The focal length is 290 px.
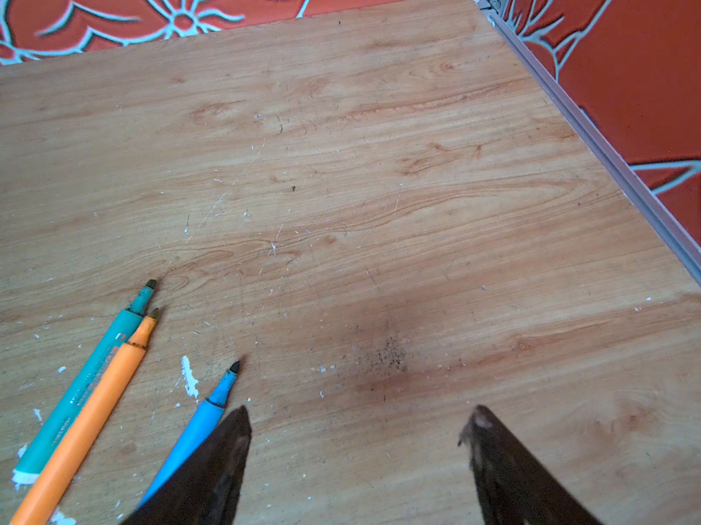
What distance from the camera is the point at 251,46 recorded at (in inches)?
14.70

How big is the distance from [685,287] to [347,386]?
0.852 feet

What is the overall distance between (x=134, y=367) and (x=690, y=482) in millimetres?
345

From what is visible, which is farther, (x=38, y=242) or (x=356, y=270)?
(x=38, y=242)

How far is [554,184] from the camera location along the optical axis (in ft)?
0.847

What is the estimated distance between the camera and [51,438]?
0.184m

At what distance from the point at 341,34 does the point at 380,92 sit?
4.77 inches

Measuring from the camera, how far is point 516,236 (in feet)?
0.781

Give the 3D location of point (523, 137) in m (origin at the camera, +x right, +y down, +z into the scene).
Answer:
(0.172, -0.117, 0.284)

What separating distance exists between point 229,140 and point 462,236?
24.5cm

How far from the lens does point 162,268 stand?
0.243 m

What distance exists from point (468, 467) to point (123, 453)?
0.687ft

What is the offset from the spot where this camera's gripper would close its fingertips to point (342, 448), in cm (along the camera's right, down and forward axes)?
(-0.6, 5.8, 8.7)

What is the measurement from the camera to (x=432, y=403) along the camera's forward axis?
7.48 inches

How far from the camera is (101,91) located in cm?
34.8

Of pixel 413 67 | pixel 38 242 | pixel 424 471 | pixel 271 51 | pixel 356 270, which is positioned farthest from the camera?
pixel 271 51

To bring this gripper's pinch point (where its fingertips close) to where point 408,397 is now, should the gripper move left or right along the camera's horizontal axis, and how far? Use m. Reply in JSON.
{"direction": "right", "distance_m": 0.036}

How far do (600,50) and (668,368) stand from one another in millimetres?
332

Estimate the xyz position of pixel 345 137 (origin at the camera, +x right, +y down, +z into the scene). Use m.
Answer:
(-0.004, -0.120, 0.296)

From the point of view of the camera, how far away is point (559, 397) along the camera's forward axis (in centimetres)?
18.7

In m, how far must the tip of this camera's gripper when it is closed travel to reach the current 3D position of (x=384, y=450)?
0.105

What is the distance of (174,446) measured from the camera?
179mm

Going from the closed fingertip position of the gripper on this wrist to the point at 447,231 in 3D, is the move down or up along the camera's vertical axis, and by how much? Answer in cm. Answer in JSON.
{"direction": "up", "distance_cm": 7.2}

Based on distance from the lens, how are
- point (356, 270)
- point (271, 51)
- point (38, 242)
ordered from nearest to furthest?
point (356, 270), point (38, 242), point (271, 51)

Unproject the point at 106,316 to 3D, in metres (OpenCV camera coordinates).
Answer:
(-0.183, 0.038, 0.229)

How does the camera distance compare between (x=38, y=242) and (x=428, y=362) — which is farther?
(x=38, y=242)

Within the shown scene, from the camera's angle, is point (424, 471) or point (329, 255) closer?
point (424, 471)
